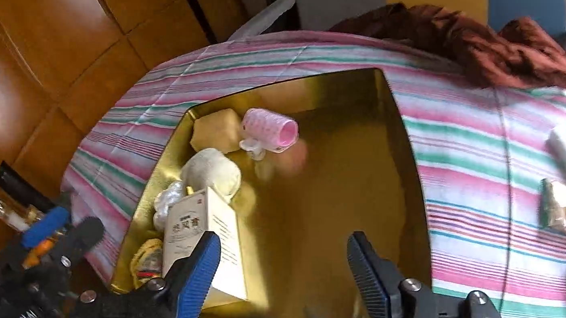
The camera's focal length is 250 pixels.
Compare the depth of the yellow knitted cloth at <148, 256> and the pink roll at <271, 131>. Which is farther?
The pink roll
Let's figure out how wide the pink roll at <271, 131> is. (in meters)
Roughly 0.046 m
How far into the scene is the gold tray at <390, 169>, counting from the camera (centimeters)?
Roughly 22.9 cm
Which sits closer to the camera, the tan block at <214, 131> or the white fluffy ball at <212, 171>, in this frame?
The white fluffy ball
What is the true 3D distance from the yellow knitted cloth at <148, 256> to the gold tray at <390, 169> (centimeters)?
Roughly 24.5 cm
